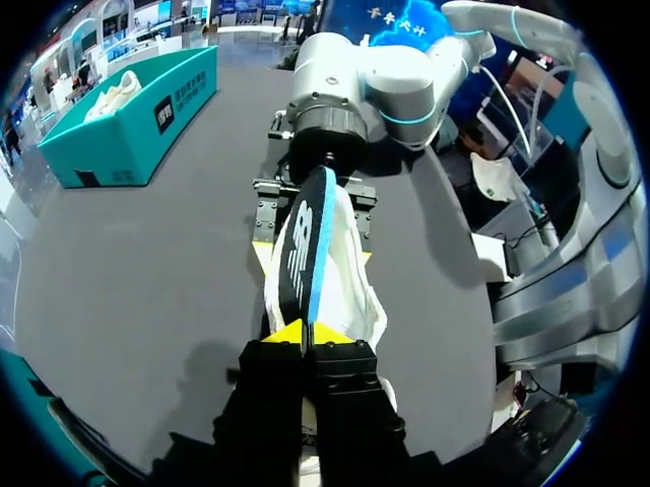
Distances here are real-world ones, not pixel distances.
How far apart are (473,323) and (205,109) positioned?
0.695 meters

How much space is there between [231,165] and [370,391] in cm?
34.2

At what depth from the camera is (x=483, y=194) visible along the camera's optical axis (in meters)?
1.321

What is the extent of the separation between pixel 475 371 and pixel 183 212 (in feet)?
1.666

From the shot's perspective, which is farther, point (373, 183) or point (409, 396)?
point (373, 183)

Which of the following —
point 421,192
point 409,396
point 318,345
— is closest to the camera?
point 318,345

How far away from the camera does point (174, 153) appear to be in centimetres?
30.1

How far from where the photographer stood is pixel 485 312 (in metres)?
0.283

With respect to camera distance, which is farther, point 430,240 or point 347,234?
point 430,240

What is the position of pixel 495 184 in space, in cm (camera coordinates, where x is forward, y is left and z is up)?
(134.4, -156.5, 50.3)

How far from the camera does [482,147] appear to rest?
2.489 meters

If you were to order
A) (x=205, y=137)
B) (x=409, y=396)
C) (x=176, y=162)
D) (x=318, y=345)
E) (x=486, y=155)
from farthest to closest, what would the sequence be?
(x=486, y=155) > (x=205, y=137) > (x=176, y=162) > (x=409, y=396) > (x=318, y=345)

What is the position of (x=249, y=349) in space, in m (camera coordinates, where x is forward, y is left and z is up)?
(0.086, 0.030, -0.049)

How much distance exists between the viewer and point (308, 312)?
0.380ft

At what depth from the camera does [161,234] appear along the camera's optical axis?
0.762ft

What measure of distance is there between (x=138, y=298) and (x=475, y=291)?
512mm

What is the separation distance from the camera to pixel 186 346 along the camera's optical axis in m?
0.181

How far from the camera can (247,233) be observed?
262 millimetres

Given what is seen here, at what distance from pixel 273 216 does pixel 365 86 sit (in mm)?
225

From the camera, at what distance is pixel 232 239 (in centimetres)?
25.3

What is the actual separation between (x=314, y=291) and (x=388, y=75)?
27.2cm

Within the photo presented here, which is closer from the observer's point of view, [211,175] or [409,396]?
[409,396]

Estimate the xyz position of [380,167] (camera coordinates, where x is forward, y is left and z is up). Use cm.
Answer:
(38.8, -12.4, 14.3)
